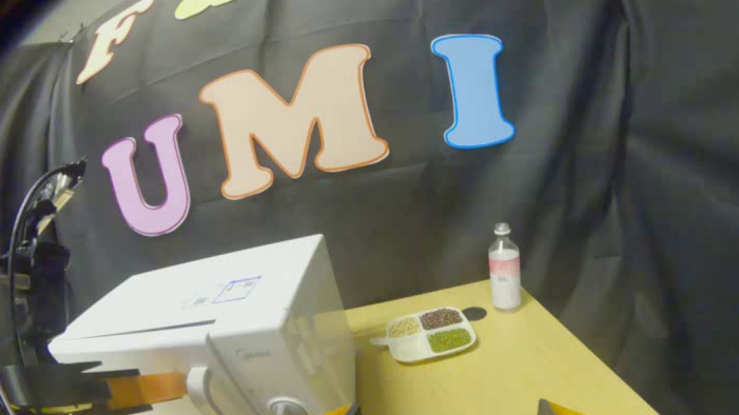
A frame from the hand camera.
Query: Determine whether the spot at pixel x=195, y=310 or the spot at pixel x=420, y=39 is closer to the camera. Format: JSON
Result: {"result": "spot at pixel x=195, y=310"}
Query: Determine whether the spot at pixel x=231, y=378 or the spot at pixel x=617, y=190 is closer to the camera. Format: JSON
Result: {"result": "spot at pixel x=231, y=378"}
Query: Determine whether the spot at pixel x=412, y=357 or the spot at pixel x=233, y=121 is closer to the camera. Format: JSON
Result: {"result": "spot at pixel x=412, y=357"}
Query: What depth does the camera see the spot at pixel x=659, y=376 at (mm)? Format: JSON
Result: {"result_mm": 549}
Query: Distance between the spot at pixel x=659, y=376 and the spot at pixel x=195, y=310 please
Measure in mm. Format: JSON
Result: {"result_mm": 1073}
